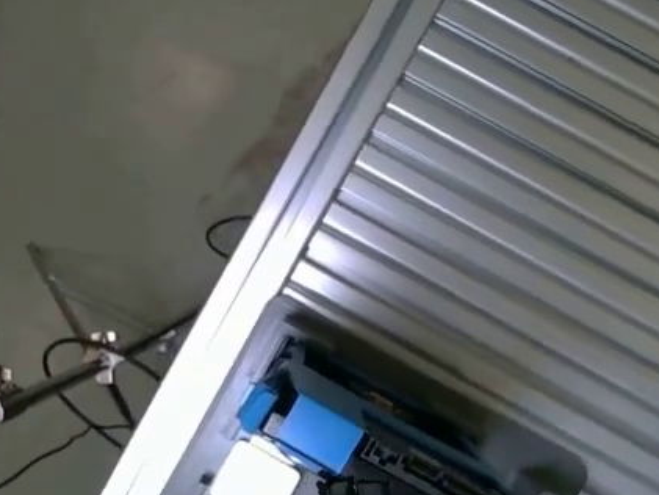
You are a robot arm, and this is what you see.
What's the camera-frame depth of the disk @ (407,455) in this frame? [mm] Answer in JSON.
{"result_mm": 221}
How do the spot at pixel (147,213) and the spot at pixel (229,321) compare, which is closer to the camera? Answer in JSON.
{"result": "spot at pixel (229,321)"}
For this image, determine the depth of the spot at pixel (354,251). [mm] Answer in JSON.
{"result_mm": 375}
